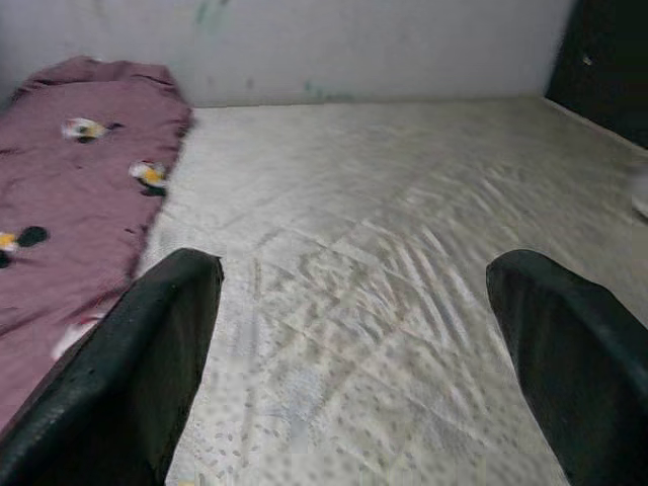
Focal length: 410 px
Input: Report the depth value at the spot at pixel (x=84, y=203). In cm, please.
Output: Close to 79.3 cm.
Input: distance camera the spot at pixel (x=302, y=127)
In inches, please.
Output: Close to 46.5 in.
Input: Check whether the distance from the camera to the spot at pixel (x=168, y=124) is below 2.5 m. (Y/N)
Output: Y
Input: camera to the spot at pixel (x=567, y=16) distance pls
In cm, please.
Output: Around 131.1 cm.
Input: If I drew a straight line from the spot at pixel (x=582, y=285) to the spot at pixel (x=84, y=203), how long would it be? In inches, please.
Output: It comes to 34.6 in.
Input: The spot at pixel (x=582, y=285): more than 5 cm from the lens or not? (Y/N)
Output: Y
